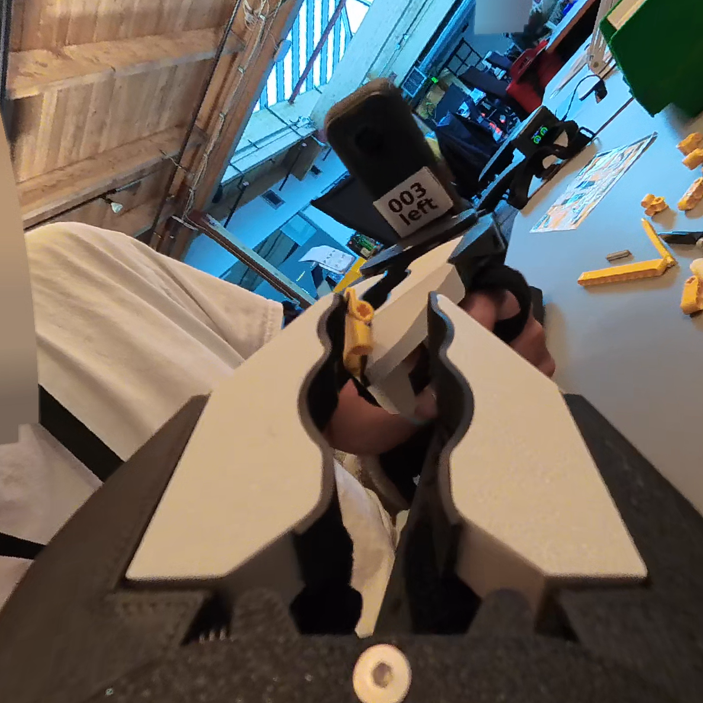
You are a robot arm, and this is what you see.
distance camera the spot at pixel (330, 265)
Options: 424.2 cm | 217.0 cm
424.2 cm
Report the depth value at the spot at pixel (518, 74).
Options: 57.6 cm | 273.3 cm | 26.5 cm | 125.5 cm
273.3 cm
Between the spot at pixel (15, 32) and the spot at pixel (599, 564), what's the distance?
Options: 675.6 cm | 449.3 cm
449.3 cm
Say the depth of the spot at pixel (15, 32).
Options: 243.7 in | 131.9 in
131.9 in
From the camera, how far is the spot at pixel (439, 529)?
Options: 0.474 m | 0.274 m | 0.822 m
0.274 m
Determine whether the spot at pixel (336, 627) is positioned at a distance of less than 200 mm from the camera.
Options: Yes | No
No
